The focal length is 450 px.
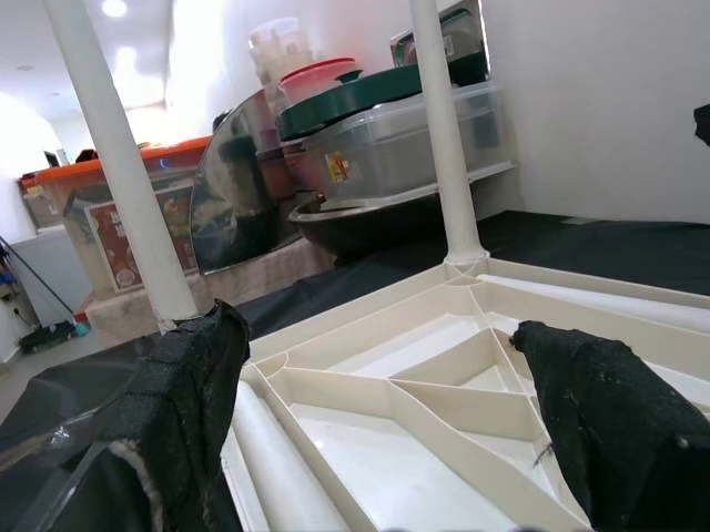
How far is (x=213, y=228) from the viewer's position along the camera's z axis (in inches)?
38.43

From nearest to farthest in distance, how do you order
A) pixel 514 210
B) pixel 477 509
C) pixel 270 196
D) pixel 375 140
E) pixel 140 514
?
pixel 140 514
pixel 477 509
pixel 375 140
pixel 514 210
pixel 270 196

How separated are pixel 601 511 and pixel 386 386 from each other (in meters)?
0.256

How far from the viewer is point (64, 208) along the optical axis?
91.6 cm

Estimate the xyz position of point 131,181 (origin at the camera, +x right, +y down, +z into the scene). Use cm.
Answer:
(-18.9, -6.7, 37.1)

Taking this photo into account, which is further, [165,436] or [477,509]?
[477,509]

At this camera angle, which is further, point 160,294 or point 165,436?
point 160,294

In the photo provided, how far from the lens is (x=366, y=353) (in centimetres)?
44.0

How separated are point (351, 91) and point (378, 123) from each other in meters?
0.081

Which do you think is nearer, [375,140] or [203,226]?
[375,140]

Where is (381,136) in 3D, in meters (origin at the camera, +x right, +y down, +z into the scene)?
(0.033, -0.195, 0.698)

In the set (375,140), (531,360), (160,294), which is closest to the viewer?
(531,360)

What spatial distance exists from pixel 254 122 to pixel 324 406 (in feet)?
2.758

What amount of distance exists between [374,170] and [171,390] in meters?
0.686

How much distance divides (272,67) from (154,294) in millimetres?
1098

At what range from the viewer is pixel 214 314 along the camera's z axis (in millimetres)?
91

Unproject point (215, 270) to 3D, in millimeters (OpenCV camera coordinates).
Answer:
(-314, 18, 980)

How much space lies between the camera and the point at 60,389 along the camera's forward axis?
53.1cm

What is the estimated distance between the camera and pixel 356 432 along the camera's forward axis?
0.327m

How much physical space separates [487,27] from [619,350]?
806 mm

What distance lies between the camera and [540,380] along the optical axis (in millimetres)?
93

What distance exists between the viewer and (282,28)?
1293 mm

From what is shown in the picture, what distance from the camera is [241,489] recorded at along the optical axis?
0.260 metres
